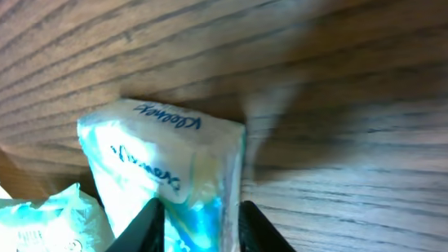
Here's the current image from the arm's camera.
**Question:** If the wipes packet at (163, 150) were spun around to face directly toward the teal packet at (58, 226), which side of the picture would it be facing, left or right?
**Answer:** Left.

**Question:** If you listed the objects in the order a Hebrew reader scans a line, which comes last, the teal packet at (58, 226) or the wipes packet at (163, 150)?
**Answer:** The teal packet.

**Question:** Applying a synthetic depth-of-field filter focused right near the lens, which would lose more detail, the wipes packet at (163, 150) or the teal packet at (58, 226)?
**Answer:** The teal packet.

